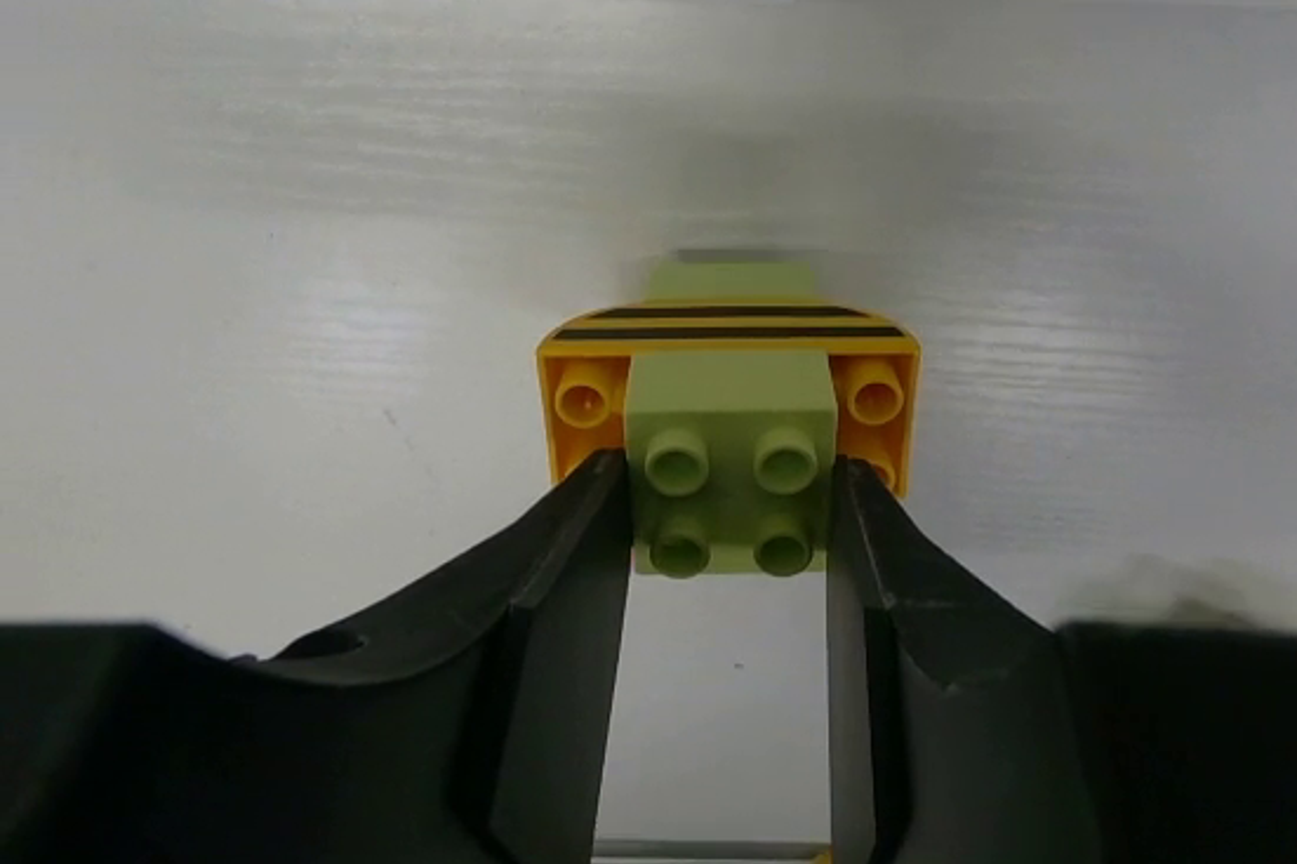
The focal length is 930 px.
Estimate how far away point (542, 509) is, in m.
0.116
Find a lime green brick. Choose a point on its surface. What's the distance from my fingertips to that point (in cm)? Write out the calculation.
Where the fingertips would meet: pixel (715, 477), depth ≈ 14.9 cm
Lime green brick: pixel (730, 429), depth ≈ 13.7 cm
Forward = object depth − fingertip depth = 13.7 − 14.9 = -1.2 cm
Right of the fingertips ≈ 0.3 cm
Down from the fingertips ≈ -0.8 cm
Distance = √(forward² + right² + down²) = √((-1.2)² + 0.3² + (-0.8)²) = 1.5 cm
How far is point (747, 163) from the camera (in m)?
0.187
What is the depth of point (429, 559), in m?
0.228
